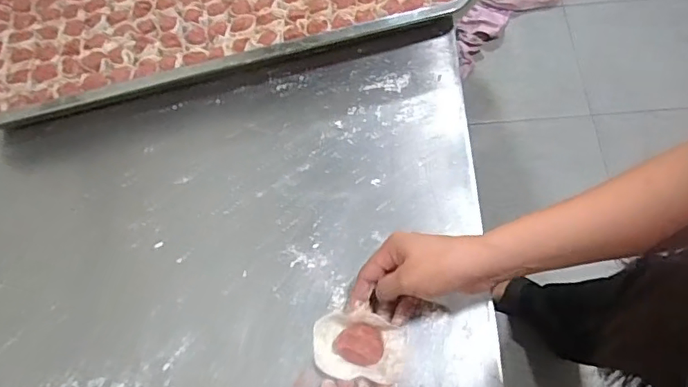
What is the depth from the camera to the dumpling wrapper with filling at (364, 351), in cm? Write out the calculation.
Edge pixels: (312, 346), (403, 346)
Physical size parallel to the image plane ≈ 7.9 cm
Size in the image = 403 − 312 = 91 px
Focal length ≈ 540 px
Depth = focal length × physical size ÷ size in the image = 540 × 7.9 ÷ 91 = 46.9 cm
